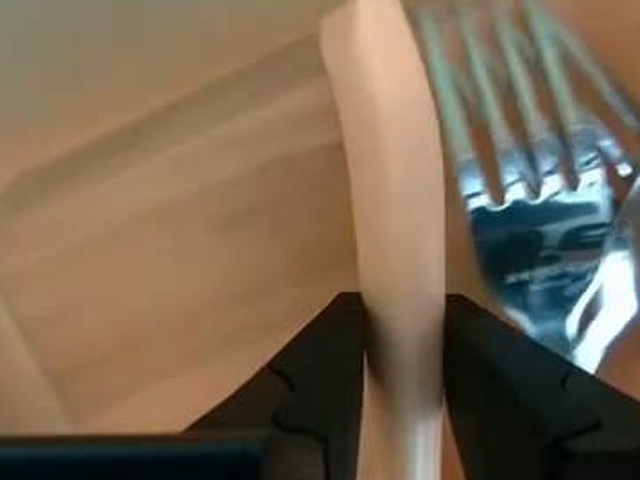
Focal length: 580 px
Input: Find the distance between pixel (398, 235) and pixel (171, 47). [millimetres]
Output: 61 millimetres.
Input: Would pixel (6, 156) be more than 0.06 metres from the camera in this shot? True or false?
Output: True.
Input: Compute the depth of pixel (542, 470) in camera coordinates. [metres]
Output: 0.060 metres.
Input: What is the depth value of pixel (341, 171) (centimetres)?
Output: 11.9 centimetres.
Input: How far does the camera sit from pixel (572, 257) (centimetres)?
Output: 11.3 centimetres.
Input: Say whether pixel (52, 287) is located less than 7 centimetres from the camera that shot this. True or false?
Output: False.
